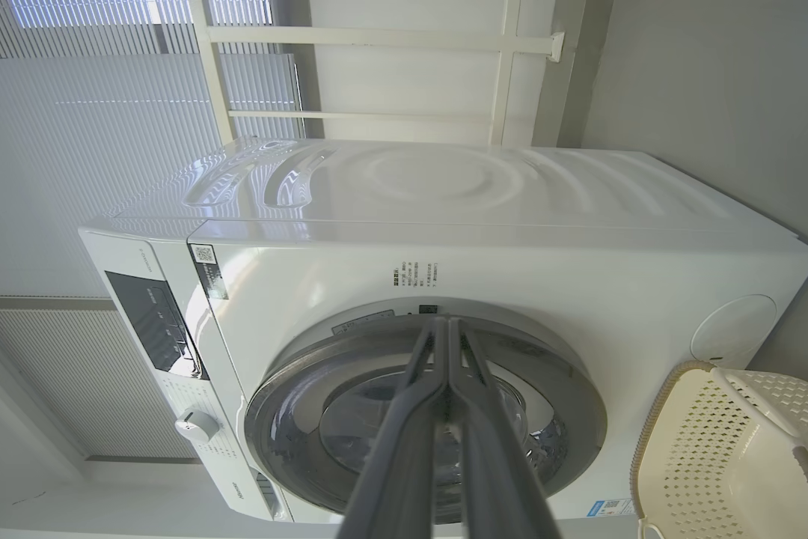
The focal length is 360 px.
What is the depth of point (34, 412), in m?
1.503
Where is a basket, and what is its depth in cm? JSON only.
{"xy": [764, 465], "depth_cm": 46.3}
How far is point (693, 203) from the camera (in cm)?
45.7
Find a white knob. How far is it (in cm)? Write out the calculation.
Position in the image: (195, 425)
Endpoints: (179, 417), (213, 434)
Apparent size = √((213 - 179)² + (434 - 417)²) = 38 px
Actual size ≈ 5.0 cm
Depth = focal length · actual size / apparent size = 360 · 5.0 / 38 = 47.4 cm
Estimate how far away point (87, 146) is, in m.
1.027
